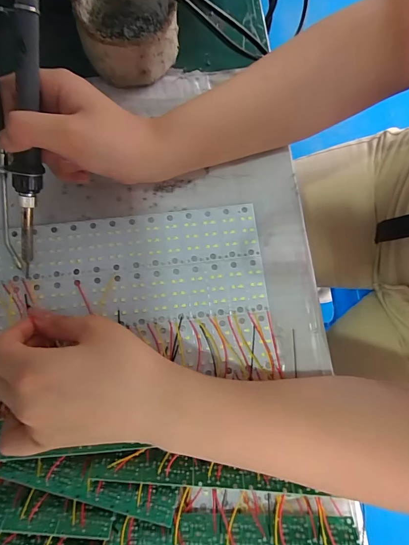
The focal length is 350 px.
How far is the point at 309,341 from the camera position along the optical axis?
0.288 meters

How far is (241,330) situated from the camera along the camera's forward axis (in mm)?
283

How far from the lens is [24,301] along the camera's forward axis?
0.268m

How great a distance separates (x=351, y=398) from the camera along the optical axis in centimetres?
25.7

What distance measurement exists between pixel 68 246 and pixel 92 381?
12.1 cm

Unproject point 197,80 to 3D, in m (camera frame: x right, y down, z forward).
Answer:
(-0.007, -0.178, 0.310)

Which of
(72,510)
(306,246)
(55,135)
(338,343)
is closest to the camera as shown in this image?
(55,135)

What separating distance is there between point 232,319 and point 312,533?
15.7 cm

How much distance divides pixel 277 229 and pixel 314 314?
0.252 ft

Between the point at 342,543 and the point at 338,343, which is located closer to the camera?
the point at 342,543

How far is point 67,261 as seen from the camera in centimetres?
27.6

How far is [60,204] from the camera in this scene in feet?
0.932

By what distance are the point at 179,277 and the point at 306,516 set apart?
0.199 meters

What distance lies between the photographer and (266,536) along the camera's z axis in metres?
0.252

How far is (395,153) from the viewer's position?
45.8cm

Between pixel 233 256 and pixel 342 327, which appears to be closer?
pixel 233 256

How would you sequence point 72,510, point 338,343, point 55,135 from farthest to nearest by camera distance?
point 338,343 > point 72,510 > point 55,135

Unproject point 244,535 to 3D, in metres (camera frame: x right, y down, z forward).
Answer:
(0.027, 0.182, 0.252)

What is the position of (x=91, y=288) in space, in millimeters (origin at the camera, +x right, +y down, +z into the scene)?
(-91, 13, 276)

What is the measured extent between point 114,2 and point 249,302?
293 mm

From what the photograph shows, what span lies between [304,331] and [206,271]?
0.307 feet

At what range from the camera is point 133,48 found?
0.854 feet

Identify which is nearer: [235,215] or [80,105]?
[80,105]
